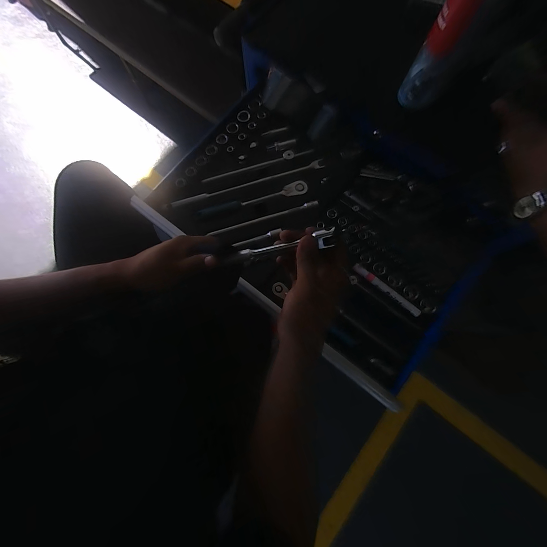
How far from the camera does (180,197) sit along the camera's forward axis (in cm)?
49.5

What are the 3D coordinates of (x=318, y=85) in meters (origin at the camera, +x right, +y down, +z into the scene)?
(0.089, -0.370, 0.471)

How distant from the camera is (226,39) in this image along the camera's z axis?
107.4 cm

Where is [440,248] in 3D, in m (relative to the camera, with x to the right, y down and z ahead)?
(0.326, -0.050, 0.467)

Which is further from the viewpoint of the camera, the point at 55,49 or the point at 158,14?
the point at 55,49

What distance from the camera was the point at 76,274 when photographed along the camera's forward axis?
0.996ft

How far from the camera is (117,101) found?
159.6cm

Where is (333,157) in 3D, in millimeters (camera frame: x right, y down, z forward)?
(127, -245, 506)

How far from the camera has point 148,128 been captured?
5.037ft

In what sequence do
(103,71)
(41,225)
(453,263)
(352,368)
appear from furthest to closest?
(103,71), (41,225), (453,263), (352,368)

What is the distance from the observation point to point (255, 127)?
0.512 m

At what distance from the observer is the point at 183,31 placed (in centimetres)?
111.7

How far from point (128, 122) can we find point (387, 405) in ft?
6.637

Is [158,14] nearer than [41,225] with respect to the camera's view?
Yes

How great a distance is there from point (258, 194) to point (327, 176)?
151 mm

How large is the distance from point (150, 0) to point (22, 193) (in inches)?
48.54

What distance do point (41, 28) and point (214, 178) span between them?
7.846 feet

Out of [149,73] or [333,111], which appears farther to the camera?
[149,73]

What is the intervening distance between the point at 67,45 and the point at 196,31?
132.7 cm

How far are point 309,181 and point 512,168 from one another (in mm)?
335

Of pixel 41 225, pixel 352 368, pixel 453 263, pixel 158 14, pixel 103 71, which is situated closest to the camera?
pixel 352 368

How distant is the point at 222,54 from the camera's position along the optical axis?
114.8 cm

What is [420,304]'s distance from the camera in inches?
17.42
